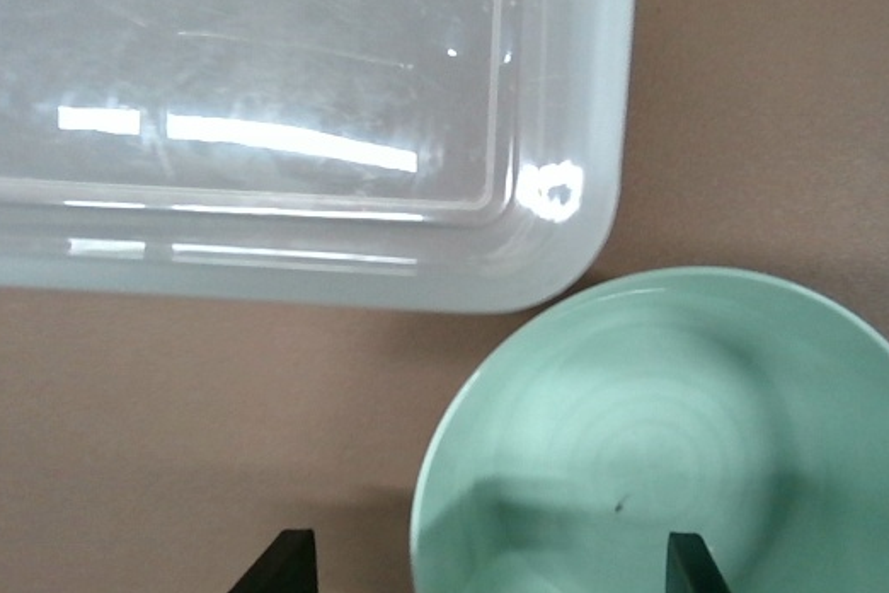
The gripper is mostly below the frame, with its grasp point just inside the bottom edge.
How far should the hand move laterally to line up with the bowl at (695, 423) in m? 0.056 meters to the right
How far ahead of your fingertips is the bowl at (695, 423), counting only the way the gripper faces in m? about 0.024 meters
